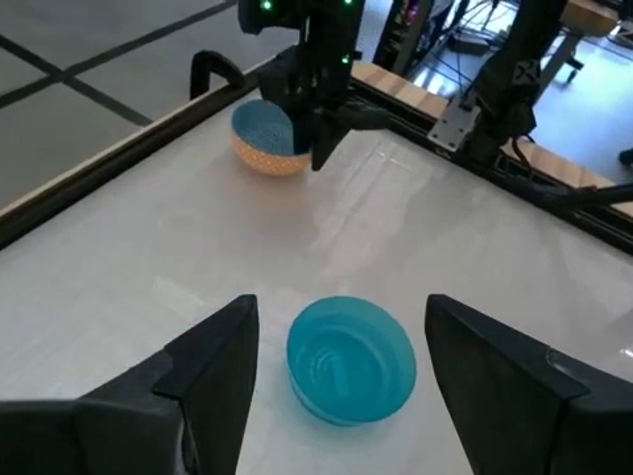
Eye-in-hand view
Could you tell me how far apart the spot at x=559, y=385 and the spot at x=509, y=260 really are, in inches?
22.7

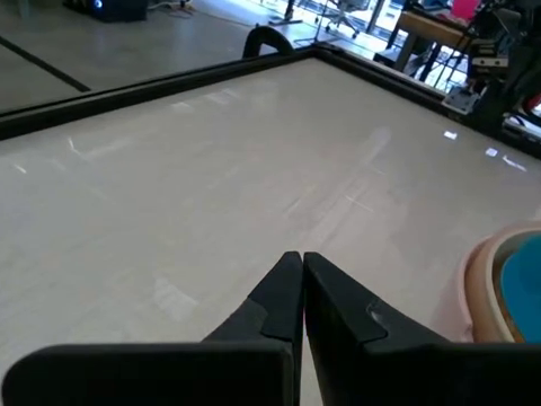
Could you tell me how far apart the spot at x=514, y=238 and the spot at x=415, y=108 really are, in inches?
21.5

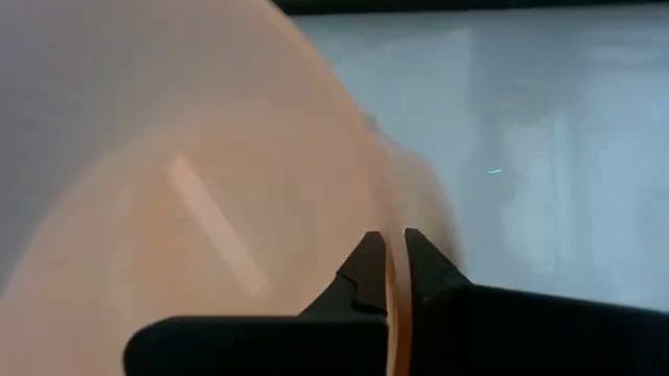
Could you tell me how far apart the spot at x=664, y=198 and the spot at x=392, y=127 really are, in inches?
6.3

